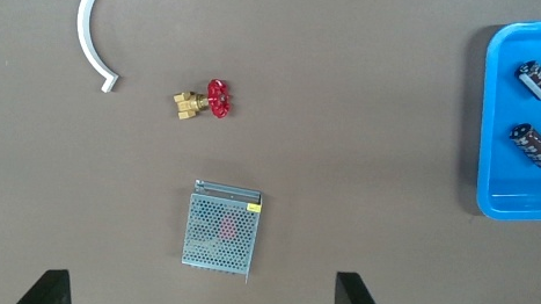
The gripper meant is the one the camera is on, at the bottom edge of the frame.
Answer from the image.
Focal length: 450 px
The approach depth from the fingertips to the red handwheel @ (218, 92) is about 0.430 m.
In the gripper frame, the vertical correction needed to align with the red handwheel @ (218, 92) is 0.070 m up.
